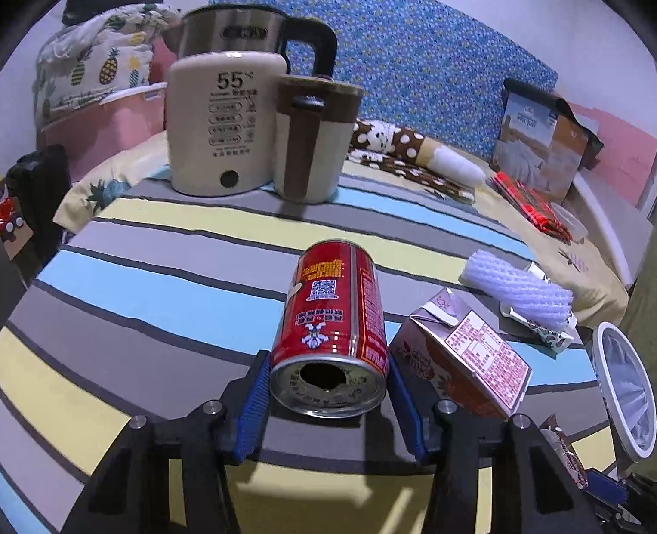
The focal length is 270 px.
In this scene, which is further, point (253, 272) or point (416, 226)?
point (416, 226)

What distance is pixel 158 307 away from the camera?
0.148m

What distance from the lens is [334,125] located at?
0.225 metres

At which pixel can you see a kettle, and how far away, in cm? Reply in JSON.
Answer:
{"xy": [222, 119], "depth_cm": 21.6}

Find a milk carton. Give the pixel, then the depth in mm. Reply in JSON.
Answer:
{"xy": [463, 360], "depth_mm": 98}

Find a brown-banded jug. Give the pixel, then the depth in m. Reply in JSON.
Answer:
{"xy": [312, 135], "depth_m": 0.199}

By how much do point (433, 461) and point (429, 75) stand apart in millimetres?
1476

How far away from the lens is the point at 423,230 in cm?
29.1

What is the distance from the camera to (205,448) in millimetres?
54

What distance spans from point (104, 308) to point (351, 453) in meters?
0.182

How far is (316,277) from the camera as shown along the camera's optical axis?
0.414 ft

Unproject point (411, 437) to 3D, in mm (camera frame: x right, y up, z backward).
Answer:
(27, -54, -69)

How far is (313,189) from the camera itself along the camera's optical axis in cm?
27.1

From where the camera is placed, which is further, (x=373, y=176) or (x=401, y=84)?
(x=401, y=84)

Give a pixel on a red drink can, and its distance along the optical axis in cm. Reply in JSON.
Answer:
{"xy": [334, 325], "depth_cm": 10.3}

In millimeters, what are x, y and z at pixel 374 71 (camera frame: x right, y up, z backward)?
(216, 962, -1024)

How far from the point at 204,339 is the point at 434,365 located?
12.6cm

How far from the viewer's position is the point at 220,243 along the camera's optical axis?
0.208m

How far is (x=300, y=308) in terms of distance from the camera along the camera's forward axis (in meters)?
0.114

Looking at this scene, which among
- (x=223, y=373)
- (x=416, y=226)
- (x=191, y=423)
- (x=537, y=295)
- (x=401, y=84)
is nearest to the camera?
(x=191, y=423)
